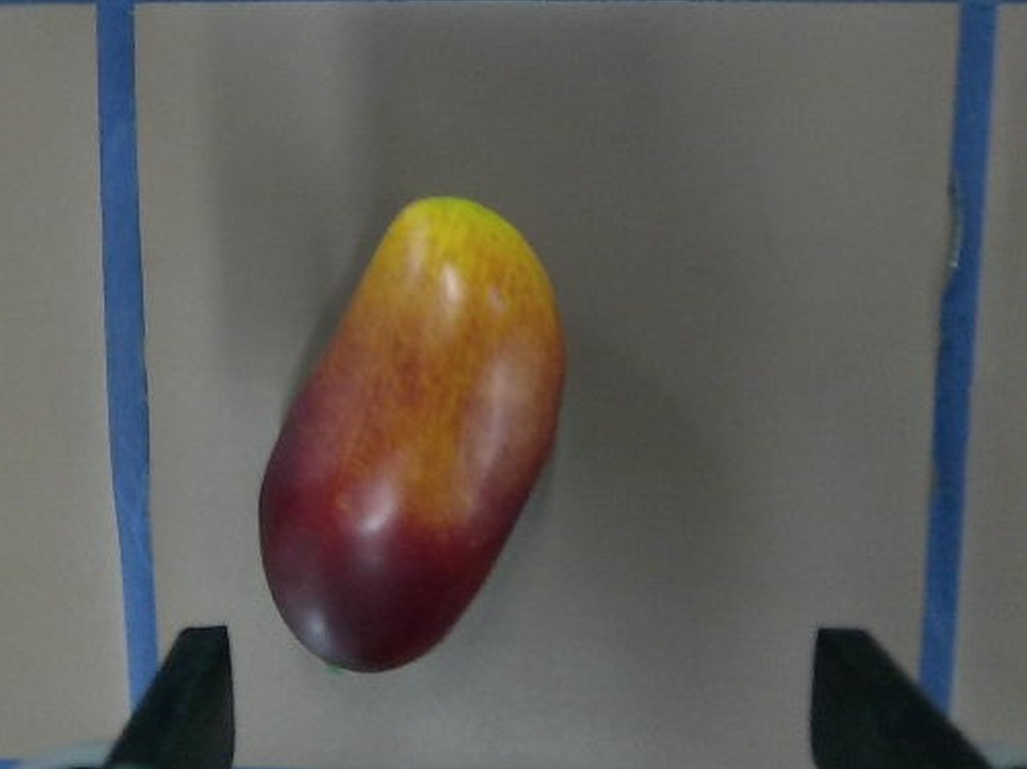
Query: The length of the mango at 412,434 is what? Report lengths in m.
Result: ~0.120 meters.
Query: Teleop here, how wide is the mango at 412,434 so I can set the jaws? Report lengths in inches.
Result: ~2.6 inches.
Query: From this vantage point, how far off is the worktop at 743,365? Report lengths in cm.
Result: ~27.4 centimeters.
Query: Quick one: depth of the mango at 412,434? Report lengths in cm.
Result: ~23.1 centimeters.
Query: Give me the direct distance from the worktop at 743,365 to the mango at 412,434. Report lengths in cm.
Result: ~10.6 centimeters.
